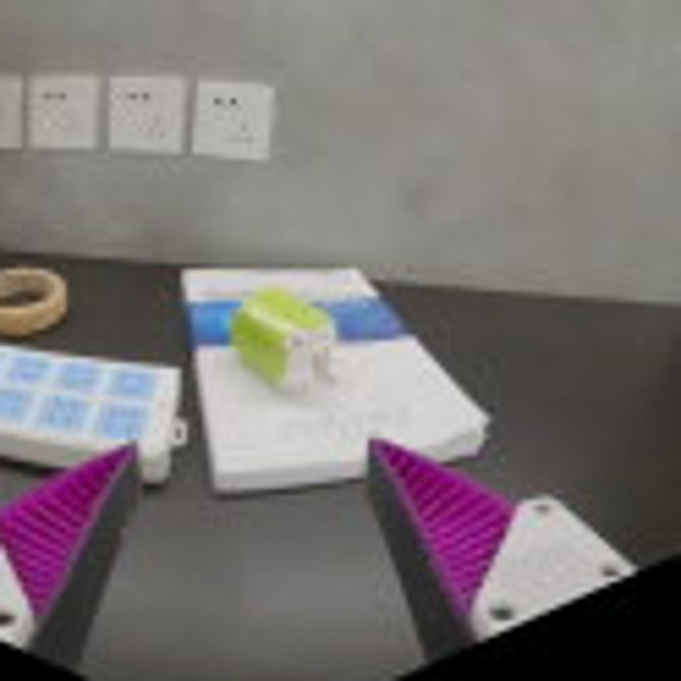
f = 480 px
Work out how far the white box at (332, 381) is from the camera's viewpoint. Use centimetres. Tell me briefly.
It's about 40.3 centimetres away.

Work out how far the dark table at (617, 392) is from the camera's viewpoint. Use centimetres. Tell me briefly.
It's about 49.3 centimetres away.

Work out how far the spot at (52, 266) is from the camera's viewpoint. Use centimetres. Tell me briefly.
It's about 50.9 centimetres away.

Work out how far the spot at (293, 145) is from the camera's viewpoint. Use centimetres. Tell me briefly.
It's about 52.8 centimetres away.

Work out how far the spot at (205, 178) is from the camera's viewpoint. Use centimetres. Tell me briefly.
It's about 52.7 centimetres away.

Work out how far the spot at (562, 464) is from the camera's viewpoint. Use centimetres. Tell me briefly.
It's about 38.2 centimetres away.

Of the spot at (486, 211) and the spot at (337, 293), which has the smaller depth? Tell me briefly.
Closer: the spot at (337, 293)

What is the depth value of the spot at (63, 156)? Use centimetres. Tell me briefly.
I'd say 47.3 centimetres.

